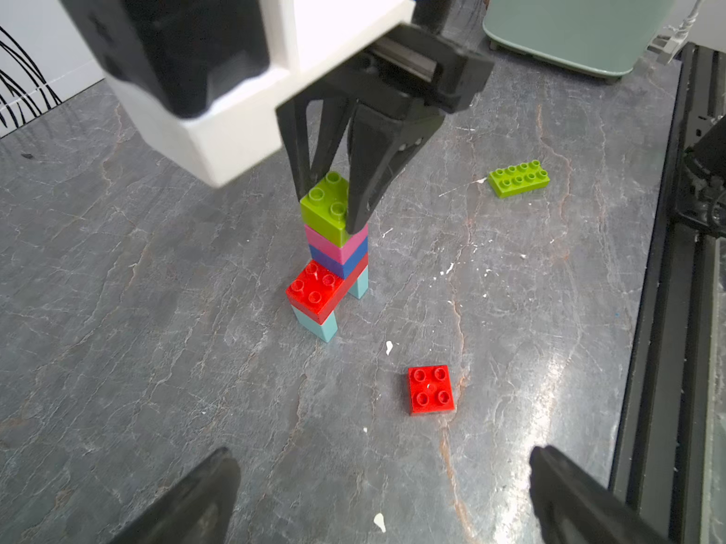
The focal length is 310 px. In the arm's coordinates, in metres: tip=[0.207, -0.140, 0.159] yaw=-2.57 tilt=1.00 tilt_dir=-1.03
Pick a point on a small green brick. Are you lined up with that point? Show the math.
Small green brick: pixel (524, 177)
Where the gripper would land if it went straight down: (375, 469)
Gap right in the picture ≈ 0.168 m
Gap up in the picture ≈ 0.272 m
Picture right, in the arm's axes = (cos(yaw), sin(yaw)) = (cos(-2.57), sin(-2.57)) = (-0.841, -0.541)
Picture up, in the arm's axes = (-sin(yaw), cos(yaw)) = (0.541, -0.841)
Move = gap right × picture right + gap up × picture up = 0.168 × (-0.841, -0.541) + 0.272 × (0.541, -0.841) = (0.006, -0.320) m
Goal = tip + move = (0.207, -0.140) + (0.006, -0.320) = (0.213, -0.460) m
Length of the move = √(0.006² + (-0.320)²) = 0.320 m
Lined up (within 0.02 m)? 0.320 ≥ 0.02, so no
